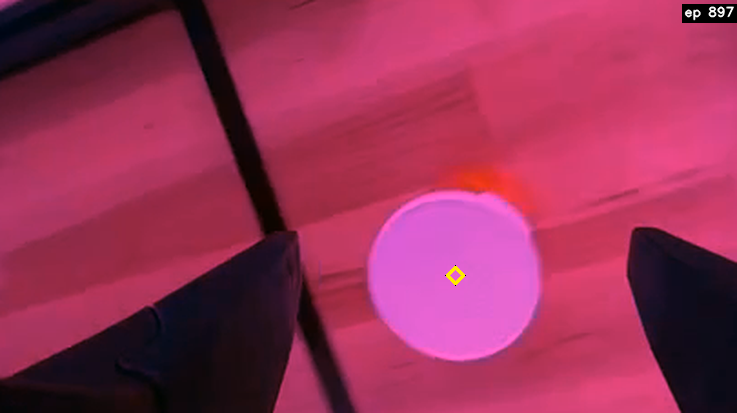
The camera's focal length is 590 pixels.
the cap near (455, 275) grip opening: 4.6 cm
